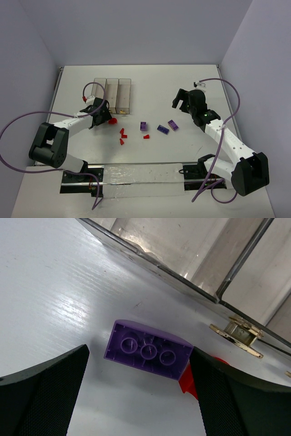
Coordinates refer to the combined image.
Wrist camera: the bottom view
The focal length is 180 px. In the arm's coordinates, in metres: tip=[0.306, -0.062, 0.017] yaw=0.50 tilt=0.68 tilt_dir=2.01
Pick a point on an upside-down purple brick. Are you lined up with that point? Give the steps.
Upside-down purple brick: at (147, 354)
Spot straight below the gripper: (138, 349)
Offset right in the image: about 0.008 m
Offset up in the image: about -0.001 m
Image right, in the arm's axes = (cos(yaw), sin(yaw)) = (cos(0.50), sin(0.50)) = (0.878, 0.479)
Image up, in the arm's axes = (-sin(yaw), cos(yaw)) = (-0.479, 0.878)
Move = offset right * image right + offset up * image up = 0.008 * (0.878, 0.479) + (-0.001) * (-0.479, 0.878) = (0.008, 0.003) m
Target = tip + move = (0.306, -0.062) + (0.008, 0.003) = (0.314, -0.059) m
Length of the move = sqrt(0.008^2 + 0.003^2) = 0.009 m
Lined up (within 0.02 m)? 0.009 < 0.02, so yes
